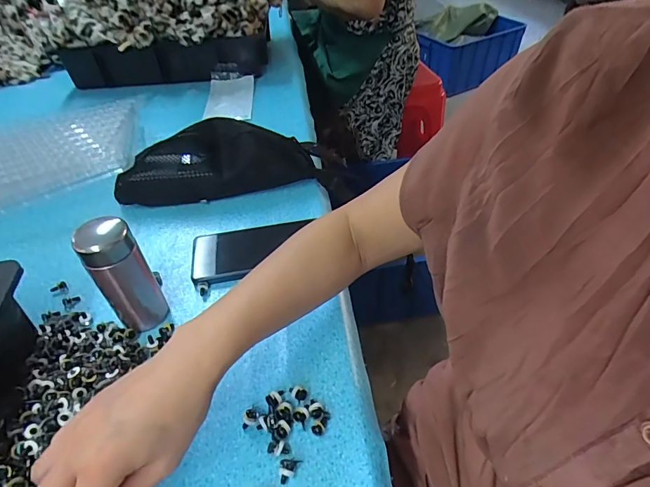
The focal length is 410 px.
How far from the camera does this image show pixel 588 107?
223mm

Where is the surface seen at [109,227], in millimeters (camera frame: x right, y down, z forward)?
(-204, -15, 388)

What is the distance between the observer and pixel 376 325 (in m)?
1.306

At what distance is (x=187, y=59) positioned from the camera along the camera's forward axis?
2.745 feet

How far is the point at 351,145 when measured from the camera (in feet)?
5.388

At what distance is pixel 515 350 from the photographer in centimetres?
28.5

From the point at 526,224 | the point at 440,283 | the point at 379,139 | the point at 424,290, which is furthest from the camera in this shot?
the point at 379,139

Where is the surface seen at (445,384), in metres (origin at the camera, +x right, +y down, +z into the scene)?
(0.141, 0.167, 0.481)

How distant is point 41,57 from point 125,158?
475 millimetres

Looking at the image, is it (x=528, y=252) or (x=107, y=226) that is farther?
(x=107, y=226)

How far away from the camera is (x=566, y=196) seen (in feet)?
0.782

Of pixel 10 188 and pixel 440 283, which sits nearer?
pixel 440 283

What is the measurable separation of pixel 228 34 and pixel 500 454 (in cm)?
88.8

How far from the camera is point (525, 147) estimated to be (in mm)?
249

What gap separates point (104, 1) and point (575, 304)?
2.729 feet

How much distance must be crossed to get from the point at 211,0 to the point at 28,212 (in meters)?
0.593

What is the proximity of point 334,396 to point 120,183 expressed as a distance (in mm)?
418

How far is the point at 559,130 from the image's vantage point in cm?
23.4

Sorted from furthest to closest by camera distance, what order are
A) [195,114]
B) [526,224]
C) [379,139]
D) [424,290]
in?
[379,139] → [424,290] → [195,114] → [526,224]

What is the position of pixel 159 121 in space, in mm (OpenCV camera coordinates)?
(-323, -239, 794)

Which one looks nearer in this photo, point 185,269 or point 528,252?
point 528,252

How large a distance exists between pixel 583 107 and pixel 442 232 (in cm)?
13.9

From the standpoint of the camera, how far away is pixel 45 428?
332mm
